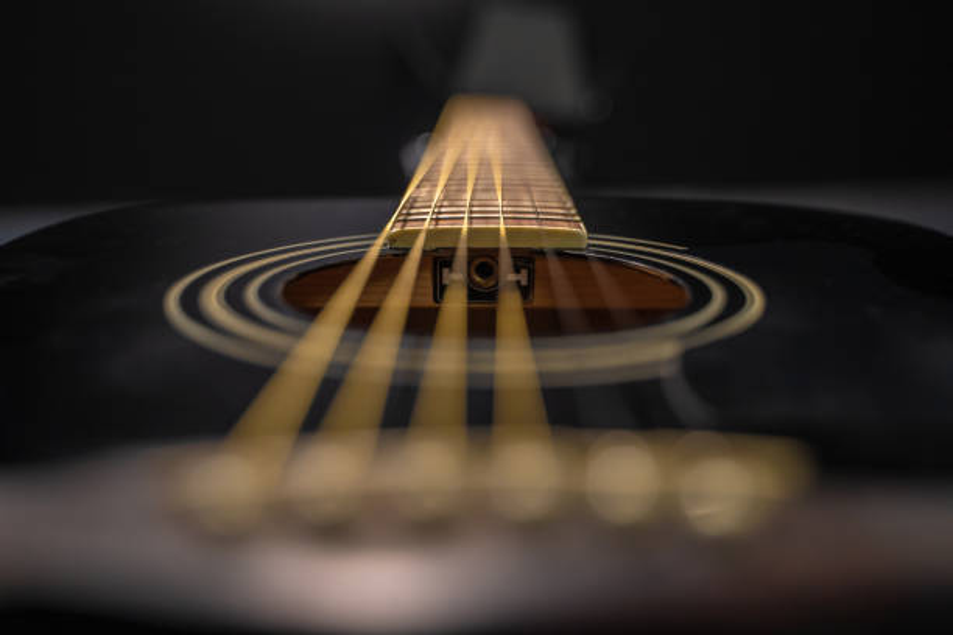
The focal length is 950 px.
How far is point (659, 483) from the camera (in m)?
0.14
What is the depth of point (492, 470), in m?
0.14
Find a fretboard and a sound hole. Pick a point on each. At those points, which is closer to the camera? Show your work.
Fretboard: pixel (488, 182), depth: about 29.5 cm
Sound hole: pixel (545, 310), depth: about 24.6 cm
Compare the depths: 24.6 < 29.5
Closer: sound hole
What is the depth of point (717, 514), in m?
0.13
